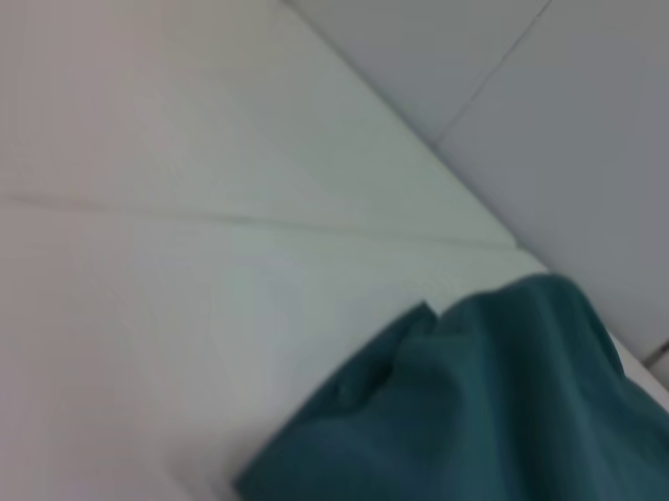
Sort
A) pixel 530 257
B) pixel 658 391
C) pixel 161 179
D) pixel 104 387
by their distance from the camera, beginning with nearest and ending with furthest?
1. pixel 104 387
2. pixel 161 179
3. pixel 658 391
4. pixel 530 257

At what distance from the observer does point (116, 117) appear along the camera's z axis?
0.432 meters

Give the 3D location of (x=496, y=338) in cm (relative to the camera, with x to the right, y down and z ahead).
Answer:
(9.7, 4.9, 36.9)

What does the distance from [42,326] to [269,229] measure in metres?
0.197

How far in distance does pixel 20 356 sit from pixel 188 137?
0.855 feet

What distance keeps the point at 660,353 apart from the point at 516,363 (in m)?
0.442

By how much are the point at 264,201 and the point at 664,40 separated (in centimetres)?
51.6

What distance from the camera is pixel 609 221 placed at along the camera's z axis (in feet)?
2.418

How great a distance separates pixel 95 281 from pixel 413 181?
483mm

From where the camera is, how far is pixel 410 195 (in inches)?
26.56

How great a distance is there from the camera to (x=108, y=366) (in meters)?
0.265

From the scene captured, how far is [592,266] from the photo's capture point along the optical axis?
749 millimetres

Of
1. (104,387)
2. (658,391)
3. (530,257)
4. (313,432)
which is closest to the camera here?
(104,387)

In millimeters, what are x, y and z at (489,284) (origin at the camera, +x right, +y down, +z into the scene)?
(156, 29, 614)

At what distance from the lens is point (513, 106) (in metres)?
0.810

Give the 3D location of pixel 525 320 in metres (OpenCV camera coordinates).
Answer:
(0.113, 0.038, 0.366)

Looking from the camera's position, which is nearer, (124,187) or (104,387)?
(104,387)

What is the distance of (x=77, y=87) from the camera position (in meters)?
0.432

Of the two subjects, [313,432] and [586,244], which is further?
[586,244]

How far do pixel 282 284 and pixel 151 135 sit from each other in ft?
0.480

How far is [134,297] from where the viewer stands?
305 millimetres

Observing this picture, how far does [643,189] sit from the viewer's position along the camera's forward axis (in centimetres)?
71.5
